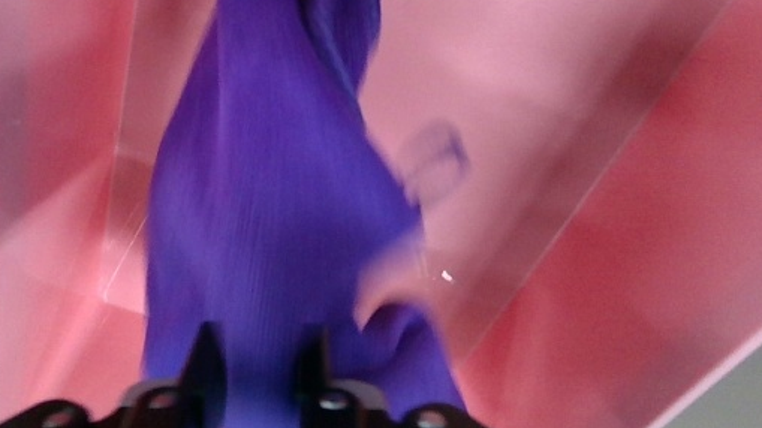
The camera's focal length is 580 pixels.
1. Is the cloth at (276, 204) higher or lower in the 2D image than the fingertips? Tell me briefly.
In the 2D image, the cloth at (276, 204) appears higher than the fingertips.
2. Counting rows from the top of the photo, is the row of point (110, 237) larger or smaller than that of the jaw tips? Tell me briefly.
The row number is smaller for point (110, 237).
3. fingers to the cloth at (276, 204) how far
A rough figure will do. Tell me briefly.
Measured from the fingertips, the cloth at (276, 204) is 5 cm away.
